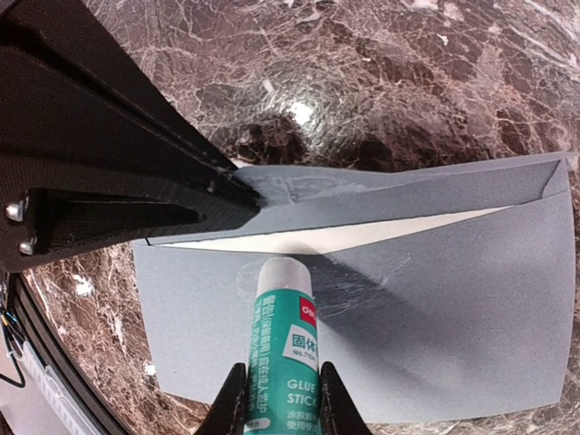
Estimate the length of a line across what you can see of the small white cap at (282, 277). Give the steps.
Physical size ≈ 2.0 cm
Endpoints: (258, 277), (310, 277)
Size in the image = 310 - 258 = 52 px
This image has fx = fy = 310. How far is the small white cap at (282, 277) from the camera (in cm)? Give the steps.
Distance = focal length * physical size / size in the image = 310 * 2.0 / 52 = 11.9 cm
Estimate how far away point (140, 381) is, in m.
0.17
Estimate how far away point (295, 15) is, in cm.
12.7
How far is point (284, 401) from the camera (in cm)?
7.3
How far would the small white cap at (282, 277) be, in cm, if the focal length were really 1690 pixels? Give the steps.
Distance = focal length * physical size / size in the image = 1690 * 2.0 / 52 = 65.0 cm
